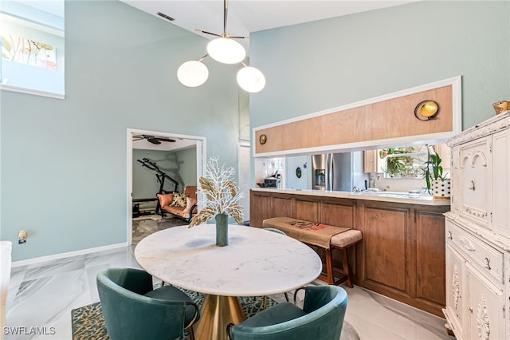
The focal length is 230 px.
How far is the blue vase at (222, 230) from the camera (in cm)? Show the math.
Edge pixels: (221, 213), (221, 246)
Physical size: about 25.1 cm
Apparent size = 246 - 213 = 33 px
Depth = focal length * physical size / apparent size = 230 * 25.1 / 33 = 174.9 cm
